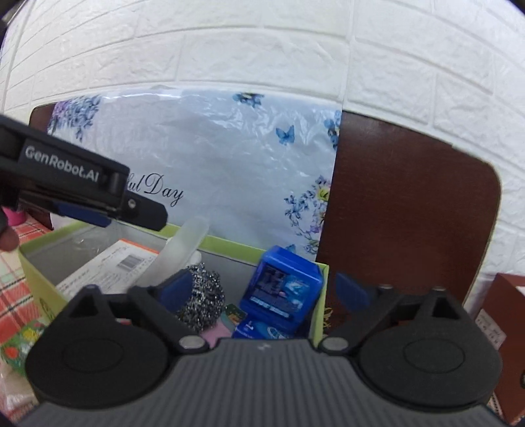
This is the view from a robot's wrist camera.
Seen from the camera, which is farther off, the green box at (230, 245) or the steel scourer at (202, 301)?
green box

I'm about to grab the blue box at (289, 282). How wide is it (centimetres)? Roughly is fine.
5

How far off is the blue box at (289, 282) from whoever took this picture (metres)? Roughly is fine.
0.18

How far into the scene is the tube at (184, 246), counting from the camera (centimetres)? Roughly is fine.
23

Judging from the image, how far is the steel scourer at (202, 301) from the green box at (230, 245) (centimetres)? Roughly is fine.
9

